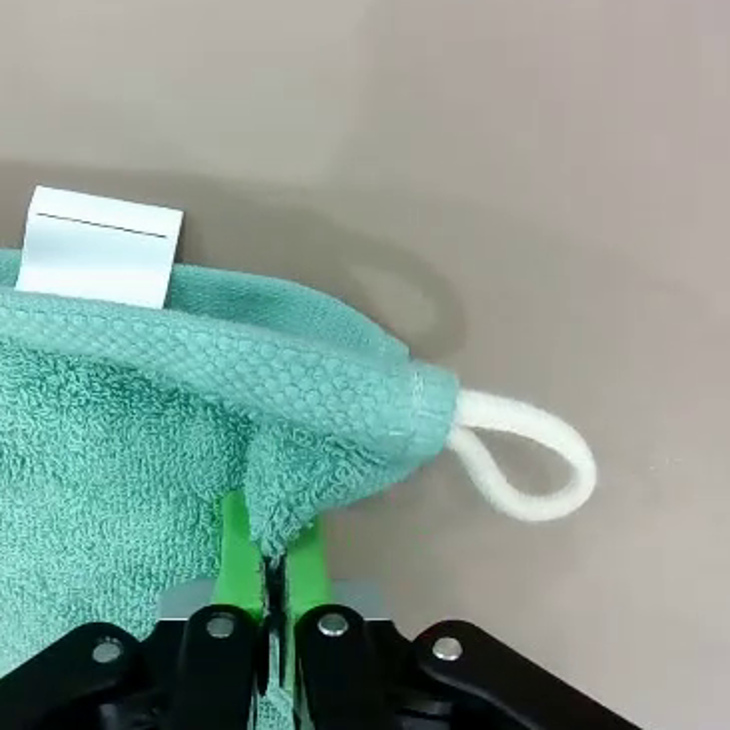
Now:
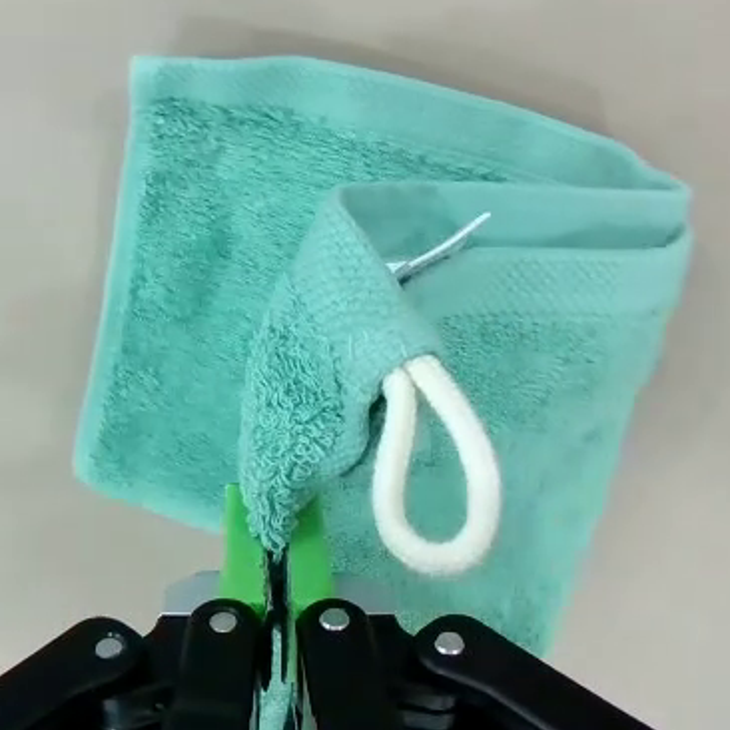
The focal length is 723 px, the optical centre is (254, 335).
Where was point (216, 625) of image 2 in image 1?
on the gripper
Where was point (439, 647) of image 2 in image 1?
on the gripper
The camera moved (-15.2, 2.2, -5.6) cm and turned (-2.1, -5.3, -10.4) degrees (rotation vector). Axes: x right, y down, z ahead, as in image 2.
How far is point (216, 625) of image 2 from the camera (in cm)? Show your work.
In image 1: it moves with the camera, so can't triangulate
Depth ≈ 9.9 cm
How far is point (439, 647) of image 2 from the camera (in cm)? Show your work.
In image 1: it moves with the camera, so can't triangulate
Depth ≈ 9.4 cm
